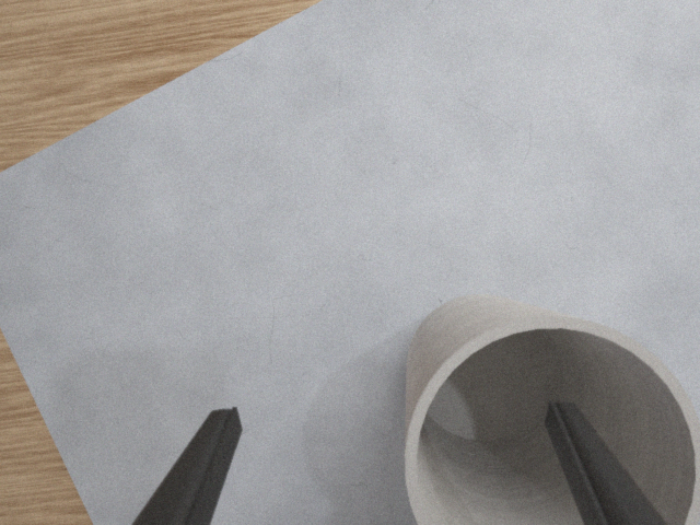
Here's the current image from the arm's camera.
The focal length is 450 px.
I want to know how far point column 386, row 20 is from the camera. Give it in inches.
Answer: 9.1 inches.
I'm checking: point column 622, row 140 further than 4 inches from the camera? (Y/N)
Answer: Y.
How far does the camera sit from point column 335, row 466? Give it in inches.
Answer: 9.1 inches.
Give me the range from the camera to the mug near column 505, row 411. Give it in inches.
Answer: 8.5 inches.
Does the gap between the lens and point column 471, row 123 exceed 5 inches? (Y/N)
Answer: Y.
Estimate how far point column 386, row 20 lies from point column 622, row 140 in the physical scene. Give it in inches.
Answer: 5.4 inches.
